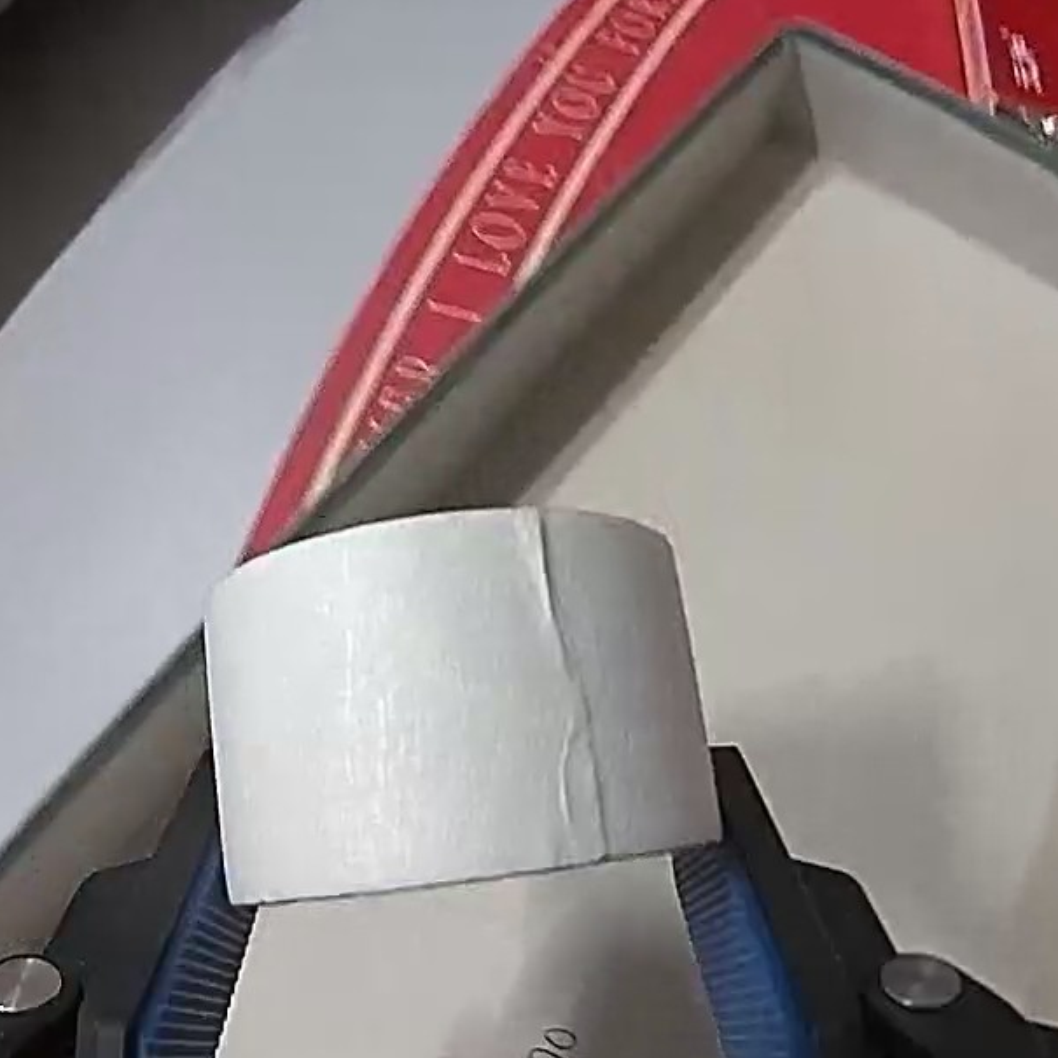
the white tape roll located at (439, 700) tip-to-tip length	42 mm
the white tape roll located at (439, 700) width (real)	28 mm
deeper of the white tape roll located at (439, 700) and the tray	the tray
